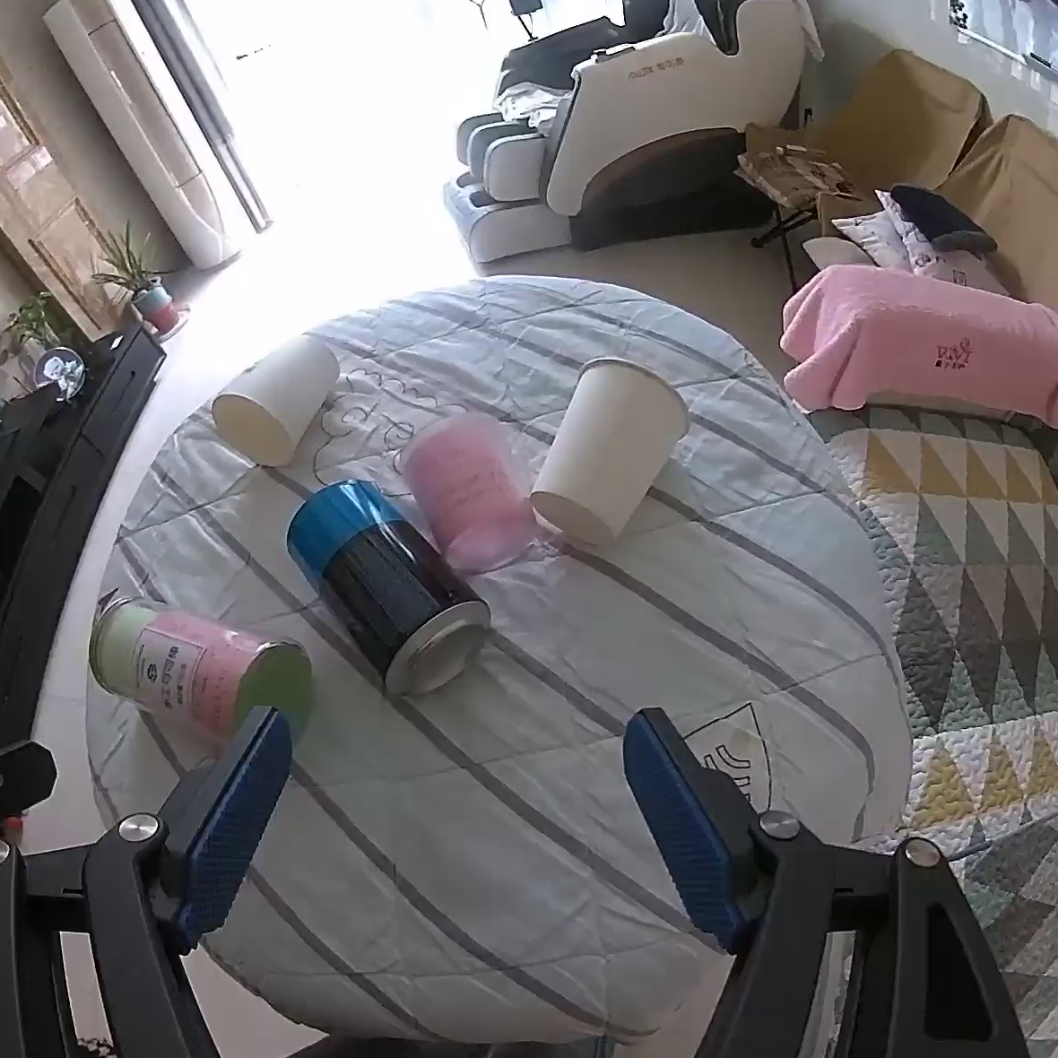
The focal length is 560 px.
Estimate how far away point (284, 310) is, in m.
1.770
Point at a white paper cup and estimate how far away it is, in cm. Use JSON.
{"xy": [274, 403], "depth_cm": 34.5}
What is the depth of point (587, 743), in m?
0.258
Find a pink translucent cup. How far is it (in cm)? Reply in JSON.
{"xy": [464, 488], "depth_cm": 28.2}
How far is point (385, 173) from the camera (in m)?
2.268
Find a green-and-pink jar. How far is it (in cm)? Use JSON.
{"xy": [195, 663], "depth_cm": 25.7}
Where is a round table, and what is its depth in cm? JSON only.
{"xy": [511, 900], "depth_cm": 23.0}
